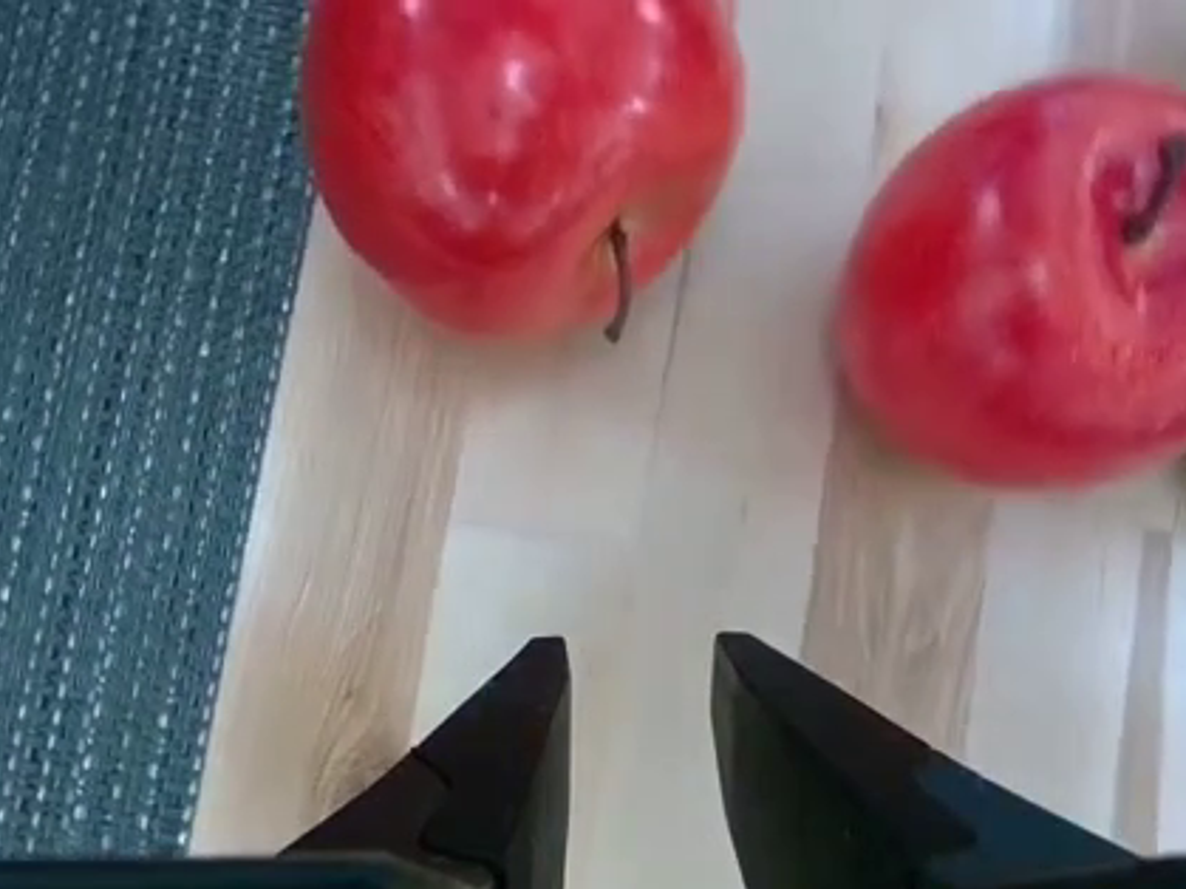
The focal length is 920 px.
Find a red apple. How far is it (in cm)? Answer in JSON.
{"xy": [1065, 278], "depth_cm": 16.0}
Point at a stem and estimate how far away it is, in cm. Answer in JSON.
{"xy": [1178, 145], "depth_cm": 15.7}
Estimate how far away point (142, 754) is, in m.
0.192
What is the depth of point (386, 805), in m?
0.065
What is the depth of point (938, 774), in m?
0.070
